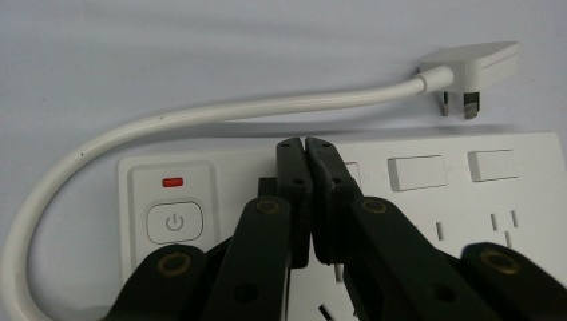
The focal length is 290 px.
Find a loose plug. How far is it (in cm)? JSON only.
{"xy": [471, 63], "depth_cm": 13.3}
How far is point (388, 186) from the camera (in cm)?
12.3
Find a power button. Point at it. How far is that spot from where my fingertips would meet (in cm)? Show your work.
Where the fingertips would meet: at (309, 165), depth ≈ 11.2 cm
Power button: at (174, 222), depth ≈ 9.9 cm
Ahead = object depth - fingertip depth = 9.9 - 11.2 = -1.3 cm
Right of the fingertips ≈ -4.7 cm
Down from the fingertips ≈ 1.9 cm
Distance = √(ahead² + right² + down²) = √((-1.3)² + (-4.7)² + 1.9²) = 5.2 cm
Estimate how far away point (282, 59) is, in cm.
14.8
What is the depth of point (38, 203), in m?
0.11
